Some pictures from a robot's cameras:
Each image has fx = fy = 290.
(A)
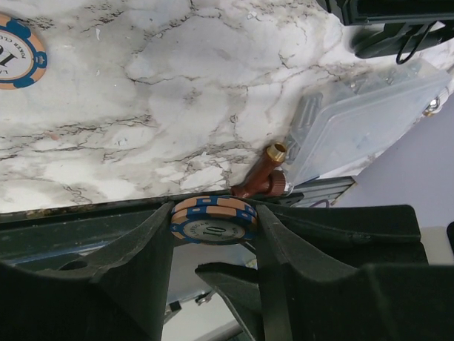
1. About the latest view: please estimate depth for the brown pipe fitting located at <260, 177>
14.9 inches
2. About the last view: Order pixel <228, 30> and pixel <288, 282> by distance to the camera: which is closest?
Pixel <288, 282>
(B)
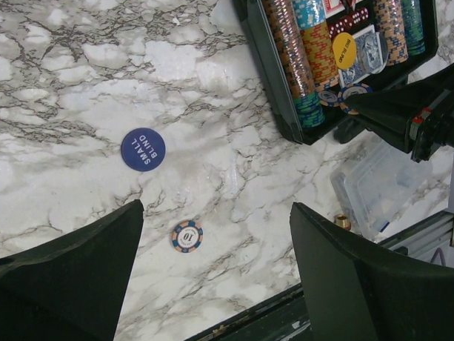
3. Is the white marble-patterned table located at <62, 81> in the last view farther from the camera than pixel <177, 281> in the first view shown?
No
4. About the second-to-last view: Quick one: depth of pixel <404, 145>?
24.2 inches
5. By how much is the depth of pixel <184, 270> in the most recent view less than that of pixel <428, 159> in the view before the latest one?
8.4 inches
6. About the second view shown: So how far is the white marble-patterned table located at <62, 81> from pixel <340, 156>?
15.9 inches
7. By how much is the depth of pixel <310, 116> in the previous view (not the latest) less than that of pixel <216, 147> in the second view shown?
2.2 inches
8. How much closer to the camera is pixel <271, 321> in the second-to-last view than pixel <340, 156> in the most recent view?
15.2 inches
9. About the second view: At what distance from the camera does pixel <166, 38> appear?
12.2 inches
